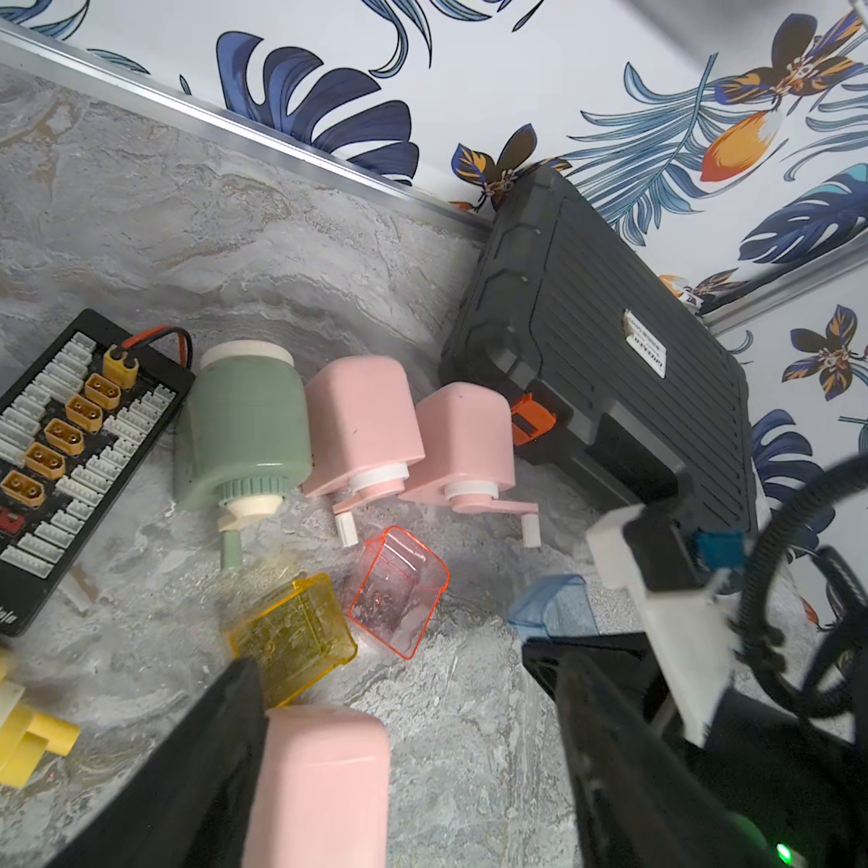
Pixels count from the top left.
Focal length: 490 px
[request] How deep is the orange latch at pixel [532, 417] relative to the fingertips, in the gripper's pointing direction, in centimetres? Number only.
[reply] 27.7
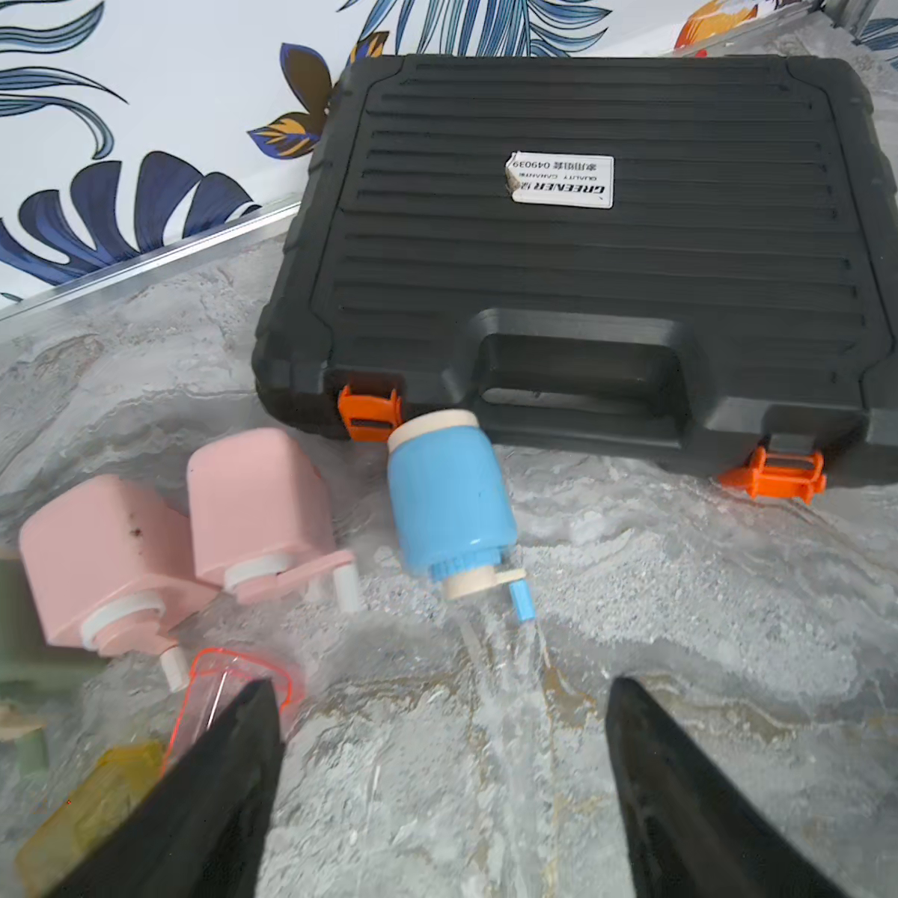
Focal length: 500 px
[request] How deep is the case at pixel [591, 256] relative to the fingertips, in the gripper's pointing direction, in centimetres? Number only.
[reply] 23.0
